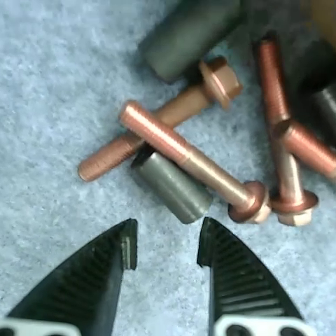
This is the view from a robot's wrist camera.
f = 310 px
Question: Width across the grey sleeve near [173, 186], please. Report lengths in inches. Return JSON.
Answer: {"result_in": 0.6}

Question: What size is the grey sleeve near [173, 186] along its longest edge in inches? Return JSON.
Answer: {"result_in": 1.5}

Question: Where along the depth axis is the dark sleeve near [189, 28], counting from the camera in inches? Return JSON.
Answer: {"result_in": 4.0}

Question: Estimate depth: the grey sleeve near [173, 186]. Report lengths in inches. Return JSON.
Answer: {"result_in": 4.8}

